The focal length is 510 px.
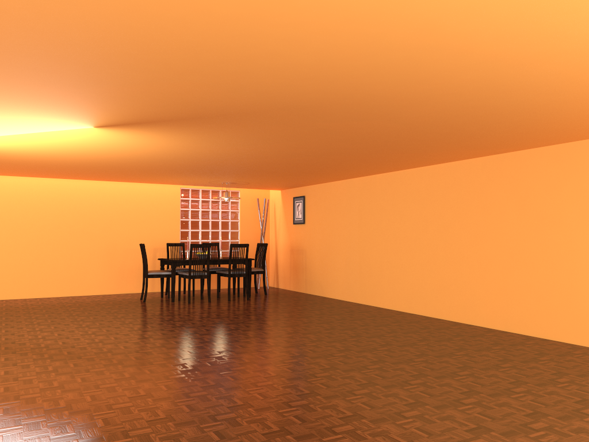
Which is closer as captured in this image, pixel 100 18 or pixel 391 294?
pixel 100 18

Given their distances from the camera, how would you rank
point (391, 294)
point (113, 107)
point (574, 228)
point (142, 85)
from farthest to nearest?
1. point (391, 294)
2. point (574, 228)
3. point (113, 107)
4. point (142, 85)

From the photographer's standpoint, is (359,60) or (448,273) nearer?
(359,60)

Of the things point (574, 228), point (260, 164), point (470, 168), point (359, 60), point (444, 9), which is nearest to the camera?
point (444, 9)

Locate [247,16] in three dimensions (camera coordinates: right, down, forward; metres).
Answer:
(-0.18, -0.76, 1.89)

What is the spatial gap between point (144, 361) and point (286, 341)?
1237mm

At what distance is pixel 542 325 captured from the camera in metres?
4.56

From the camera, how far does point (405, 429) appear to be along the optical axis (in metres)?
2.39

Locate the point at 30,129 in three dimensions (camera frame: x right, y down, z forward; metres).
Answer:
(-2.01, -0.70, 3.89)

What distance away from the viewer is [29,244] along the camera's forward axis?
739 centimetres

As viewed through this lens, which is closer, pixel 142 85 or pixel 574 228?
pixel 142 85

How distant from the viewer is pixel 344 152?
4.91 m

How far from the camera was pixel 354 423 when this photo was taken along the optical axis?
2.47 metres

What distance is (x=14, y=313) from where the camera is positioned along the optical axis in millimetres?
5947

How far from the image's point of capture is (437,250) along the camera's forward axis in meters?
5.69

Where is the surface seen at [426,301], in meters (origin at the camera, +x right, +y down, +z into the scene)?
(1.51, 0.92, 5.82)

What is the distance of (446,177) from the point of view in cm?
559

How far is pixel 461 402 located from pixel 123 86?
2.52 metres

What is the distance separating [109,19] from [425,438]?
86.0 inches

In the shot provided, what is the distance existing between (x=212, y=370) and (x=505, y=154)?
342 cm

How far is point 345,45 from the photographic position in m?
2.17

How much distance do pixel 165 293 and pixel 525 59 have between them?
257 inches

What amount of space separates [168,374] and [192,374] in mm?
159
